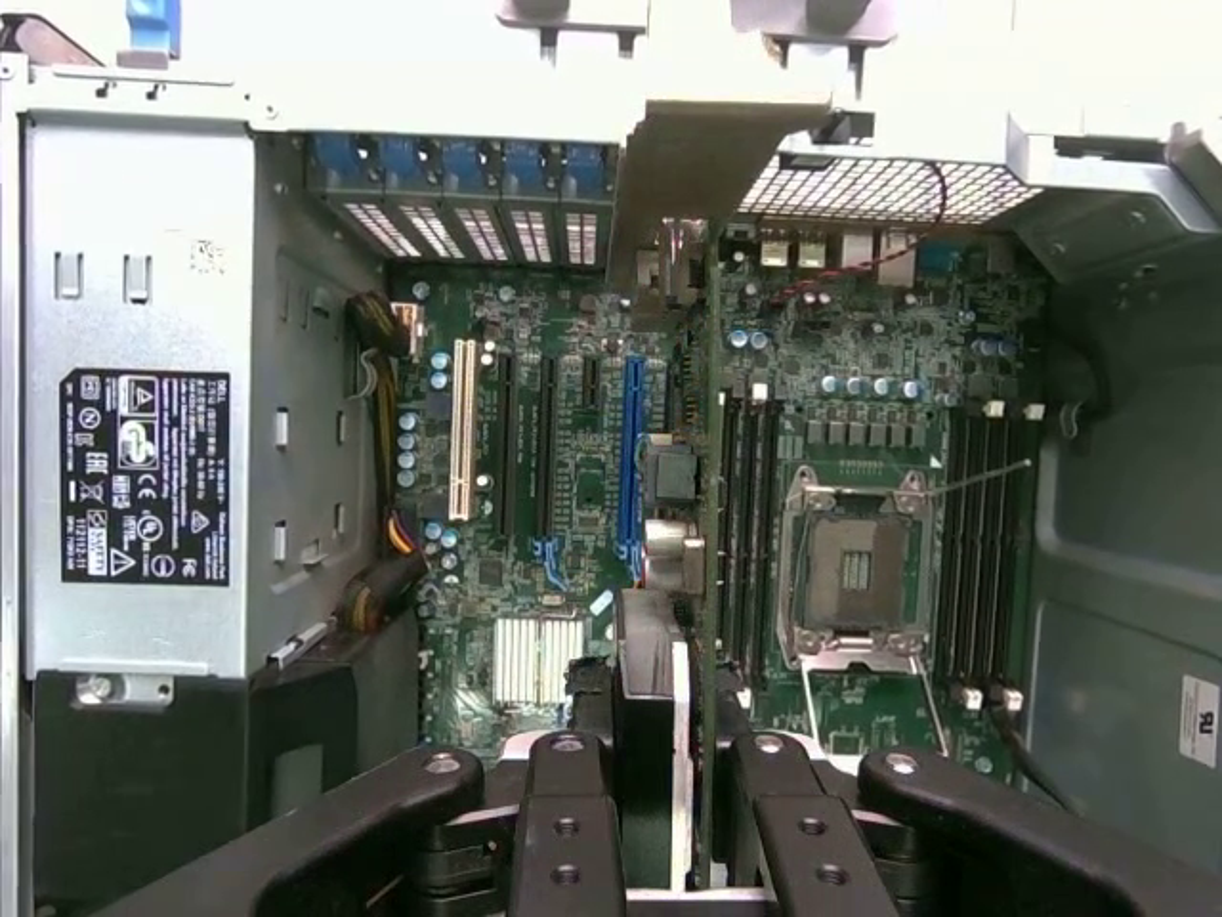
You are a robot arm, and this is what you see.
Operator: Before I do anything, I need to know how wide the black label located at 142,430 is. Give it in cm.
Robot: 4.9 cm
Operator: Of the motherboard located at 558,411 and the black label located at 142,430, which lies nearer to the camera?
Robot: The black label
